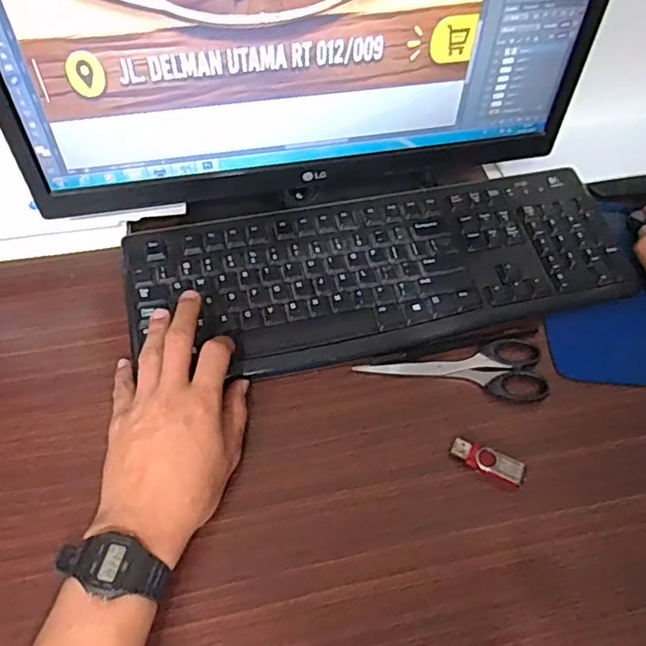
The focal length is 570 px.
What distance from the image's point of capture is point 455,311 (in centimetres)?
48.8

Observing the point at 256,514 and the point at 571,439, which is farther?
the point at 571,439

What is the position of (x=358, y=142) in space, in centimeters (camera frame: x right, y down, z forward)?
(2.9, -14.6, 46.4)

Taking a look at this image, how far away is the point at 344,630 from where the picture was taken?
1.184ft

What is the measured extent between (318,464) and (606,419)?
228 mm

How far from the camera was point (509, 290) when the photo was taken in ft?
1.643

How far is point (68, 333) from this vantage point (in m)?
0.479

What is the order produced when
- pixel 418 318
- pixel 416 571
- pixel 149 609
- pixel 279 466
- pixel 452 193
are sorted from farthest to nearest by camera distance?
pixel 452 193
pixel 418 318
pixel 279 466
pixel 416 571
pixel 149 609

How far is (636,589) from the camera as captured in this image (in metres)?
0.390

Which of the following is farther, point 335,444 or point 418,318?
point 418,318

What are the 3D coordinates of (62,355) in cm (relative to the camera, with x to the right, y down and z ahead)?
(-21.2, 2.7, 46.8)

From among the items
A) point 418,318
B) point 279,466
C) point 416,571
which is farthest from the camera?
point 418,318

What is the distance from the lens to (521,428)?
444 millimetres

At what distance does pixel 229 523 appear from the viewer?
1.291 feet

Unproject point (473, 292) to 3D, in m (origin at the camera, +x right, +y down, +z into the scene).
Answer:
(0.131, -0.026, 0.498)

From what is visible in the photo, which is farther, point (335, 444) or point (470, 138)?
point (470, 138)

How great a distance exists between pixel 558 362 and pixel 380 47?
0.290m

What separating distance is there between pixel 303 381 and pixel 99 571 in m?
0.196

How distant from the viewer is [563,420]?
45.2 centimetres

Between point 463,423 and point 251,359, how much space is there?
0.173m

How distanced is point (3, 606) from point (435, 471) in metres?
0.300

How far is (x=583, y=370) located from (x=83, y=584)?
40.2 centimetres

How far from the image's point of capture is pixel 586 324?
495 millimetres
